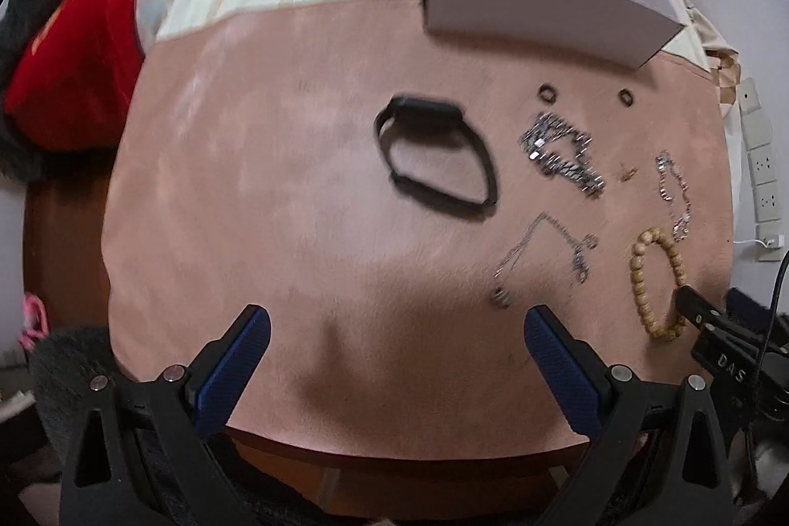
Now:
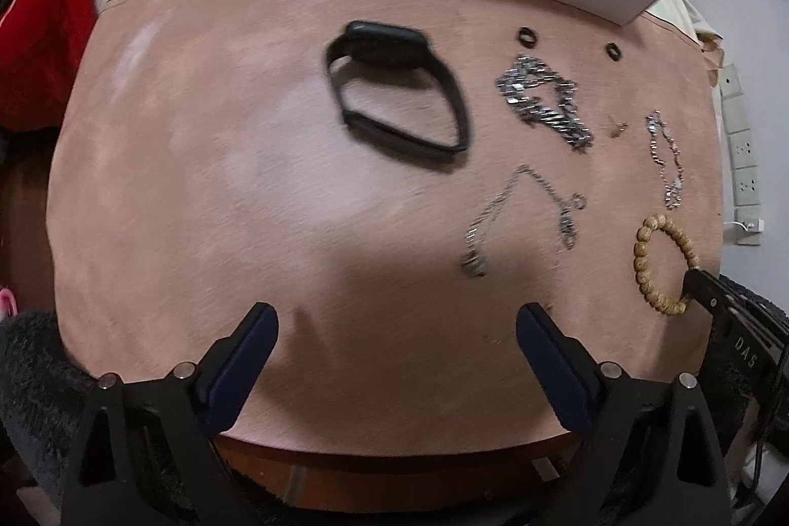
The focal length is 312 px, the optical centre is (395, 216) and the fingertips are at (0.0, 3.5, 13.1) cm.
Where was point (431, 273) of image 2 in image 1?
[464, 305]
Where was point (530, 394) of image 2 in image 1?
[547, 407]
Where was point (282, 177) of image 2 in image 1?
[339, 223]
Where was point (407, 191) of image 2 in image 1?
[445, 238]
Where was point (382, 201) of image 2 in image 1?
[424, 246]
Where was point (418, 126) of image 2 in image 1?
[453, 182]
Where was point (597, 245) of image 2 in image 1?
[606, 278]
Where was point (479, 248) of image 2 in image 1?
[504, 284]
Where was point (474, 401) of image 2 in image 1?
[498, 412]
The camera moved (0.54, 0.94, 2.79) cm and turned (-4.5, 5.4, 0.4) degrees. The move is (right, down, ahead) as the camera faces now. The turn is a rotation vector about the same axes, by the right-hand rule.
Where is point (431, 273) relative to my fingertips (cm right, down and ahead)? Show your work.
In image 1: (464, 305)
Lens distortion: small
Corrected for the turn = (464, 305) rotated by (4.5, -5.4, -0.4) degrees = (433, 277)
Parallax in y = 277 - 273 = 4 px, too small to triangulate
Depth ≈ 13.8 cm
Right of the camera = (x - centre x) × depth / focal length = (431 - 395) × 13.8 / 312 = 1.6 cm
Down from the camera = (y - centre y) × depth / focal length = (273 - 216) × 13.8 / 312 = 2.5 cm
Offset = (right, down, depth) - fingertips = (1.6, 2.5, 13.8) - (0.0, 3.5, 13.1) = (1.6, -1.0, 0.7) cm
Between the fingers? maybe
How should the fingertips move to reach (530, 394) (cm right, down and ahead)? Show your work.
In image 1: (547, 407)
Lens distortion: too large to triangulate
Depth ≈ 13.7 cm
Right of the camera ≈ 7.3 cm
Down from the camera ≈ 9.6 cm
Offset = (right, down, depth) - fingertips = (7.3, 9.6, 13.7) - (0.0, 3.5, 13.1) = (7.3, 6.1, 0.6) cm
Between the fingers? no
